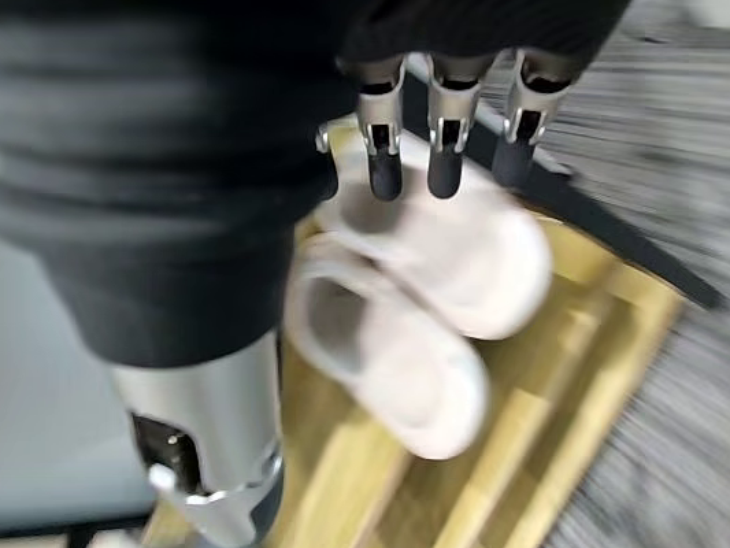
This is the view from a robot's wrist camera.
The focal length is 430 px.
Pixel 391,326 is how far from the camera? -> 0.33 m
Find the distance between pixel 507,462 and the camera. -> 0.44 m
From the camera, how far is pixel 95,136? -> 0.05 m
